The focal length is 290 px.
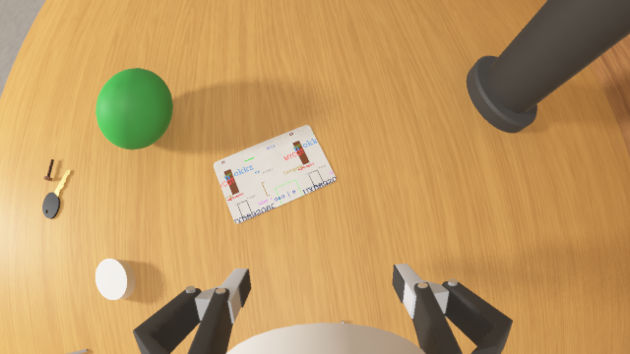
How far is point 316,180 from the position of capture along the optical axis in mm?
226

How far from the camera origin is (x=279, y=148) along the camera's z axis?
0.759 feet

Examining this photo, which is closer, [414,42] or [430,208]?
[430,208]

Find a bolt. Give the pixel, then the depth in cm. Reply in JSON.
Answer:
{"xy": [49, 171], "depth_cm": 20.5}

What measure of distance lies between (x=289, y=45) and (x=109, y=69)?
0.202 meters

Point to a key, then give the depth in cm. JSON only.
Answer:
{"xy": [54, 199], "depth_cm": 20.1}

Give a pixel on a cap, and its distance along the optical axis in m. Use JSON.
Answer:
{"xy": [115, 278], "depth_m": 0.178}

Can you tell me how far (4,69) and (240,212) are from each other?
2560 millimetres

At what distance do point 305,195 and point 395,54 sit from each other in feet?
0.567

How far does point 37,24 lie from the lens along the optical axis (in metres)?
0.274

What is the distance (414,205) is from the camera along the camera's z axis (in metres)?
0.226

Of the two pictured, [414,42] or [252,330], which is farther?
[414,42]

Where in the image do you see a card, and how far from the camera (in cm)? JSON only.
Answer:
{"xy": [273, 173], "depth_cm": 22.5}

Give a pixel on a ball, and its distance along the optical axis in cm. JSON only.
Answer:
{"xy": [134, 108], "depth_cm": 17.3}

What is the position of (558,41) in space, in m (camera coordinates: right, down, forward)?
(0.184, -0.102, 0.147)

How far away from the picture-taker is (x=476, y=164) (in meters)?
0.241

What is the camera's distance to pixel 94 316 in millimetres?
178

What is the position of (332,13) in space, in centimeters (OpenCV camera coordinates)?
(1.9, -18.0, 28.4)

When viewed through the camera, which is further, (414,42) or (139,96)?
(414,42)

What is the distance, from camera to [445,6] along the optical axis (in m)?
0.308

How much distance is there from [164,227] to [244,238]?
0.219 ft

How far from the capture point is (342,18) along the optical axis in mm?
282
